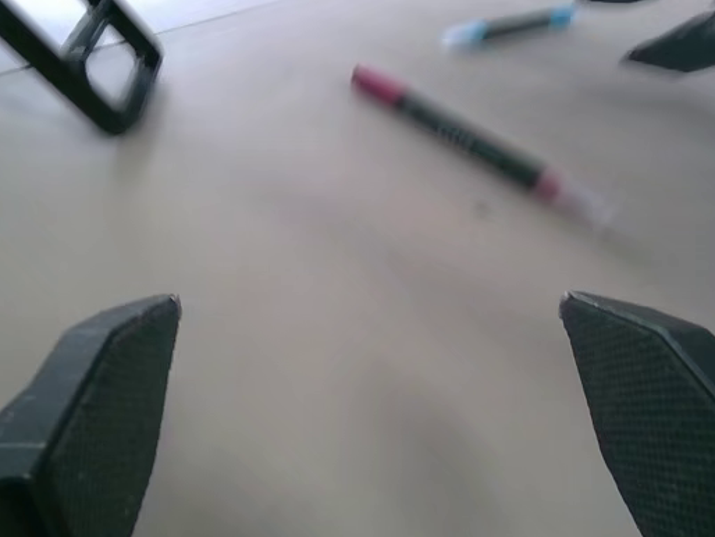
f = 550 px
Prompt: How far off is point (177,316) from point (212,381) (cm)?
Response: 2.1 cm

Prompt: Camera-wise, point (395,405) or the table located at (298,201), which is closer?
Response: Point (395,405)

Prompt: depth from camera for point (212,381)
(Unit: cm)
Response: 11.9 cm

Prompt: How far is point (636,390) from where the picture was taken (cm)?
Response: 8.0 cm

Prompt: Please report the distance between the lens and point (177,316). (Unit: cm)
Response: 10.5 cm

